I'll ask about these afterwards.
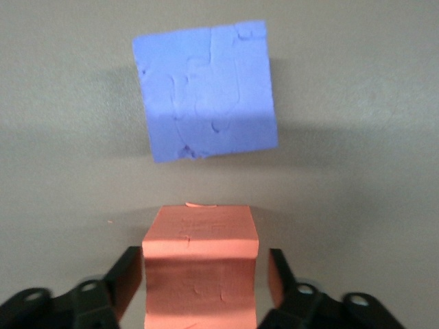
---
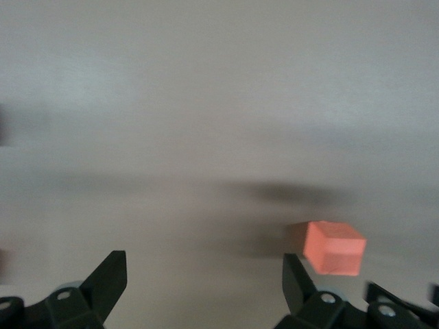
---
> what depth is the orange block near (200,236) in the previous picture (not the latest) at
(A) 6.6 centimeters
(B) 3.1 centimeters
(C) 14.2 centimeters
C
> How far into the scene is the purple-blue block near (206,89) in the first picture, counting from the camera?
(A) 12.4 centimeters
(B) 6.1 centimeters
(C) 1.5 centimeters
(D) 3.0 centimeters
A
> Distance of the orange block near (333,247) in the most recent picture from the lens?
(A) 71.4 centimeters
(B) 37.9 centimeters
B
